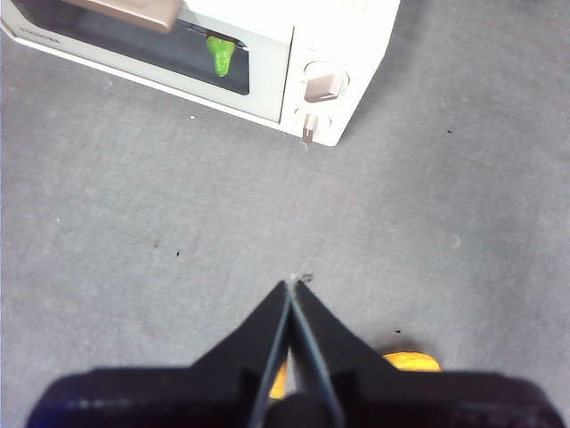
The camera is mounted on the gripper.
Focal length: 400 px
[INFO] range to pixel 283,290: 11.9 cm
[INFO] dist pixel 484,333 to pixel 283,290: 40.9 cm
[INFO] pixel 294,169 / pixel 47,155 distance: 26.5 cm
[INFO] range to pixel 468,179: 48.4 cm
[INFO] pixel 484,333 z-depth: 44.7 cm
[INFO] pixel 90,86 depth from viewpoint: 45.3 cm
